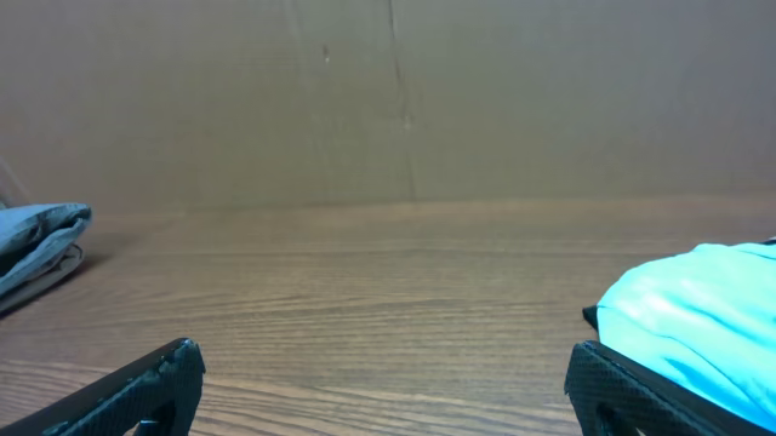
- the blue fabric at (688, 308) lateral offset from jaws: right 23.9 cm
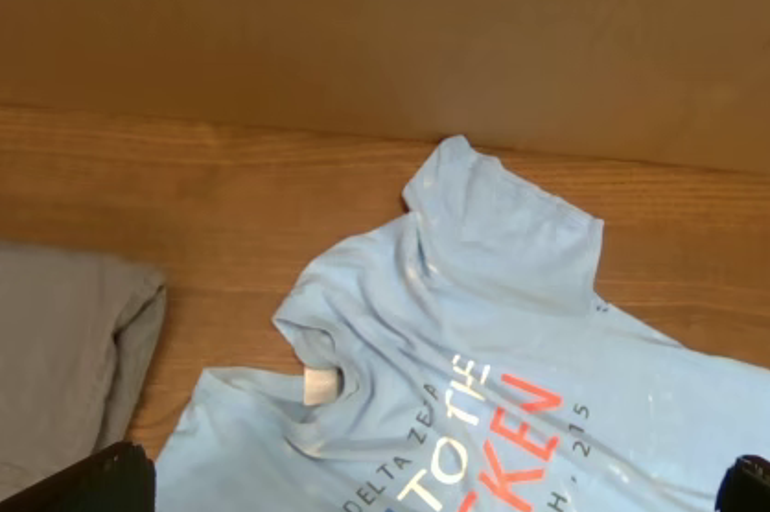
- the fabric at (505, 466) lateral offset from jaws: right 5.3 cm
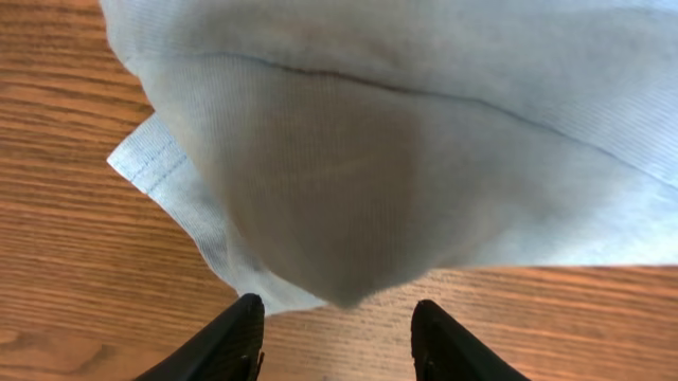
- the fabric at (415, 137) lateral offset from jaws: right 2.1 cm
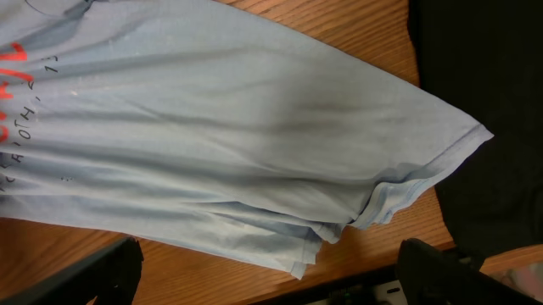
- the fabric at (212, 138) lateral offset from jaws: left 6.4 cm
